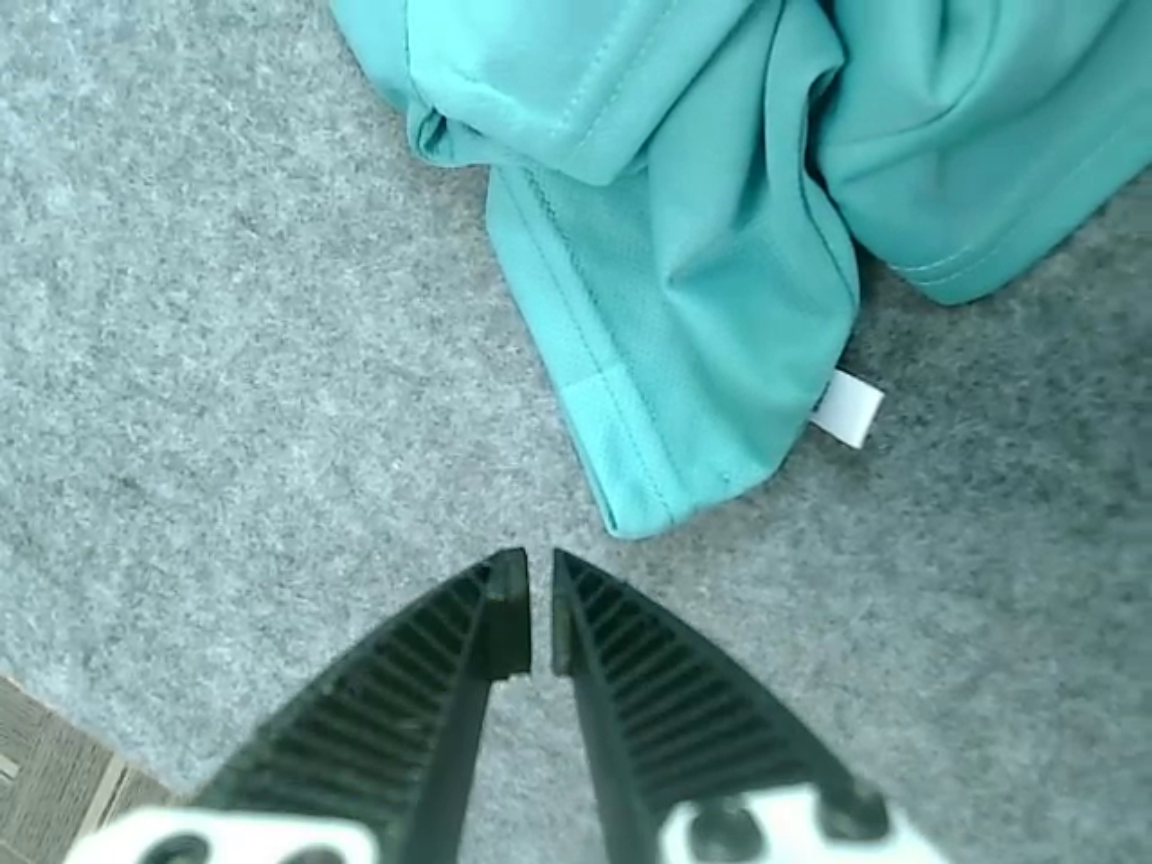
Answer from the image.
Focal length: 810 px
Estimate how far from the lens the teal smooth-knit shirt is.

178 mm

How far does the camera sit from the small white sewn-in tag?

177 mm

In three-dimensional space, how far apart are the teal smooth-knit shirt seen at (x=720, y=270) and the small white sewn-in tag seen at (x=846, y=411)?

41 mm

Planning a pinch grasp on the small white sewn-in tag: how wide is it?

12 mm

